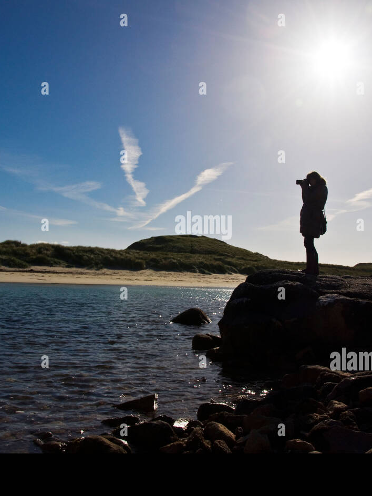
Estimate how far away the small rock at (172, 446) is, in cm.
562.1
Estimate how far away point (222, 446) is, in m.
5.422
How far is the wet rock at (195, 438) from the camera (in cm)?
569.5
